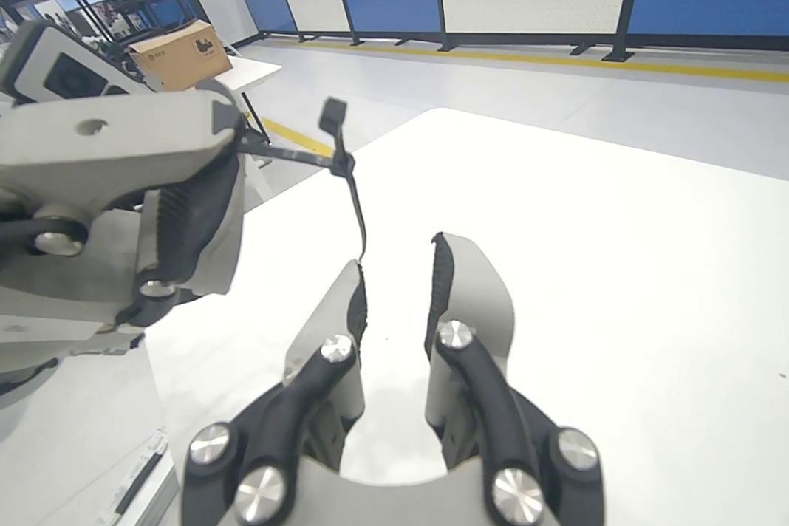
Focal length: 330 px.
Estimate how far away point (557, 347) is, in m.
0.27
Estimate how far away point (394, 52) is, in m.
2.94
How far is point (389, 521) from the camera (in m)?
0.06
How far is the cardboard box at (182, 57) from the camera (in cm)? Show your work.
Actual span: about 32.0 cm
Edge pixels: (143, 72), (220, 43)
Apparent span = sqrt((220 - 143)^2 + (72 - 43)^2) = 82 px
Depth = focal length * actual span / apparent span = 330 * 32.0 / 82 = 128.8 cm
